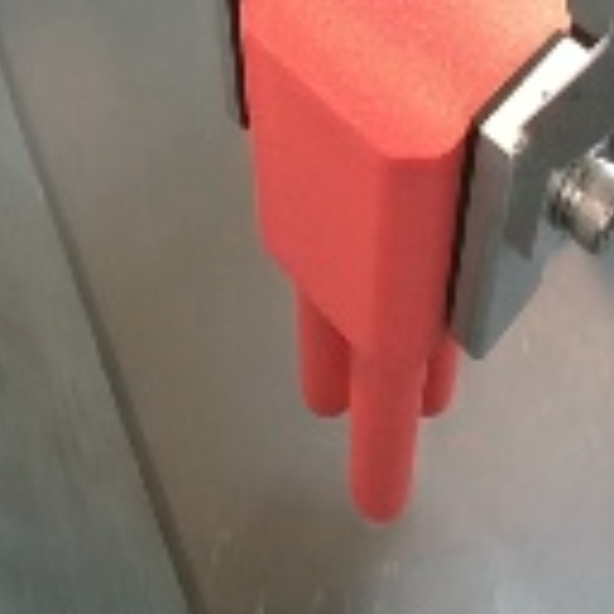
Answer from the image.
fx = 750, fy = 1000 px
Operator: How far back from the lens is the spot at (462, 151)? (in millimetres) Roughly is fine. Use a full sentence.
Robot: The spot at (462, 151) lies at roughly 111mm from the camera.
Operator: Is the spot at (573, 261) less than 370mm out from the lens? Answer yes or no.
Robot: Yes
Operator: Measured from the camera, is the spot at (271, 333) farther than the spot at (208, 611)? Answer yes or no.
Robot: Yes
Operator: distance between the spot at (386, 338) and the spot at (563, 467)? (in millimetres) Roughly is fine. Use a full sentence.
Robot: Taking depth into account, the spot at (386, 338) and the spot at (563, 467) are 128mm apart.
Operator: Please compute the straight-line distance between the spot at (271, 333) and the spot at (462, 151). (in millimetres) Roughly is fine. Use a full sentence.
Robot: Going straight from the spot at (271, 333) to the spot at (462, 151) covers 158mm.
